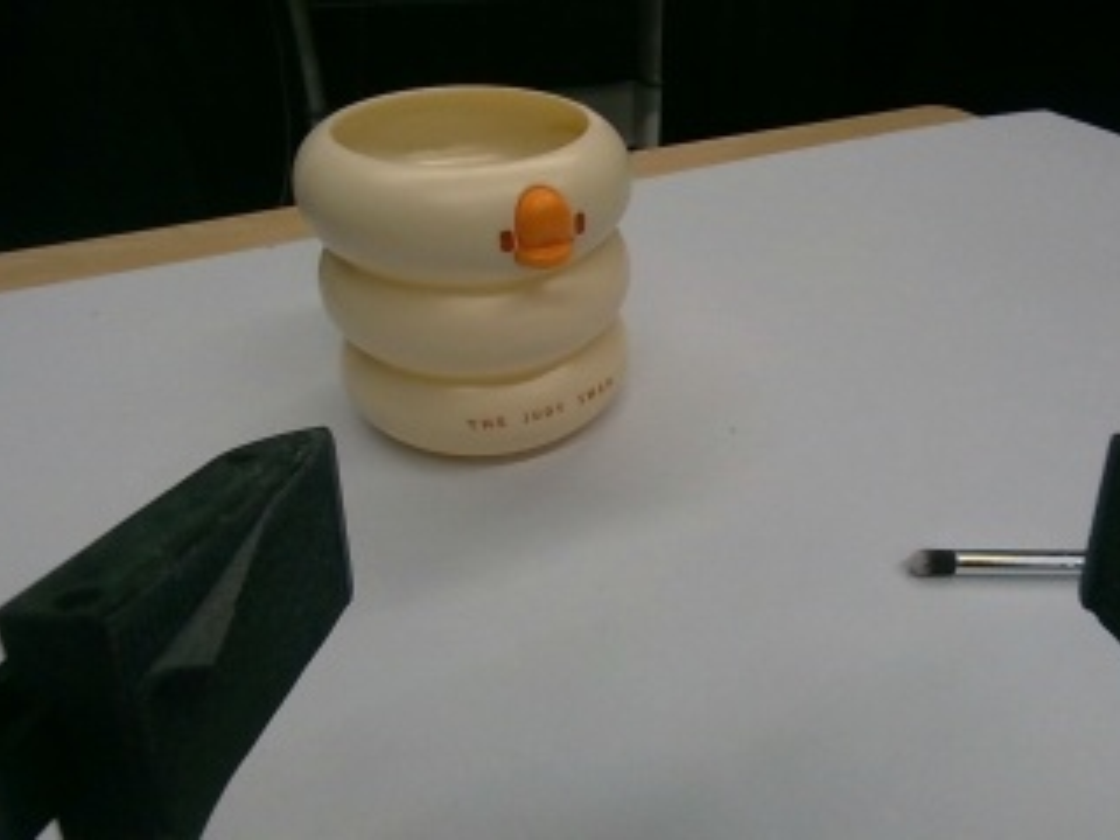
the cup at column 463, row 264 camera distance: 8.2 inches
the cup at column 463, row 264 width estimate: 3.8 inches
